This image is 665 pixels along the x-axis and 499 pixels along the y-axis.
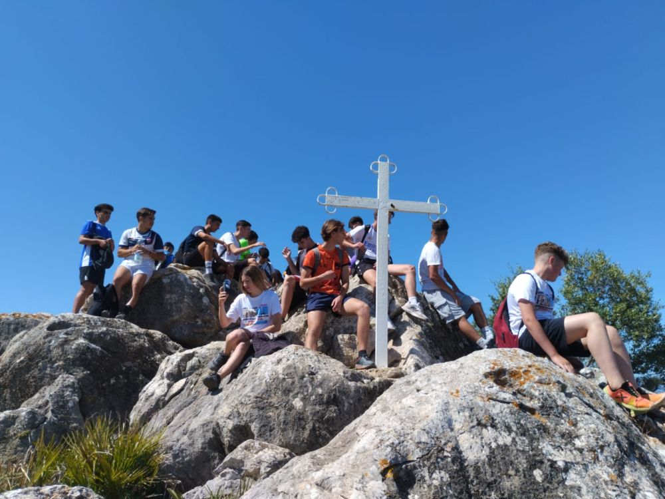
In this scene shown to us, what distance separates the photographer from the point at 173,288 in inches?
433

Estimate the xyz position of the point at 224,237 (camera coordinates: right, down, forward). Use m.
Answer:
(-2.29, -0.25, 11.62)

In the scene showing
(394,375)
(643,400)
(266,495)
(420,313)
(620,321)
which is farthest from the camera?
(620,321)

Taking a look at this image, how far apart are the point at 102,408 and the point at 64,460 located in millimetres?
2591

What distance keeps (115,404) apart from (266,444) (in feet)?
12.2

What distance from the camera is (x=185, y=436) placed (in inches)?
232

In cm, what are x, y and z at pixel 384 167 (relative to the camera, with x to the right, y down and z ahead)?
(75, -118, 792)

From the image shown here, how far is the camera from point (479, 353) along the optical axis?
398 cm

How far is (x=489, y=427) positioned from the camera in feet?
10.9

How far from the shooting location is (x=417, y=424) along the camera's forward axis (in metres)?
3.30

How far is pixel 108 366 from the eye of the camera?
8.15 meters

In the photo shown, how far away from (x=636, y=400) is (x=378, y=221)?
418 centimetres

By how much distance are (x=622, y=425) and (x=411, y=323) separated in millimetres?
4598

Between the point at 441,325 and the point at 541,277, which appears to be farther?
the point at 441,325

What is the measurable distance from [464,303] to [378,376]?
286 cm

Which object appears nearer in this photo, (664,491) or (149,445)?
(664,491)

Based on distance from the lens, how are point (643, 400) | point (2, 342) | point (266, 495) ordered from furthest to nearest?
point (2, 342), point (643, 400), point (266, 495)

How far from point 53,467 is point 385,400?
3.51m

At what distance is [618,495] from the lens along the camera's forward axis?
3113 mm

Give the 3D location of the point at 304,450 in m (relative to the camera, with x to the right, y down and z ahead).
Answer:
(-0.27, 2.00, 5.45)

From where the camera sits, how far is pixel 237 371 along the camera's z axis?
21.6ft

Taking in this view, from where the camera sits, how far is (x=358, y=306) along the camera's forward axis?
744 cm
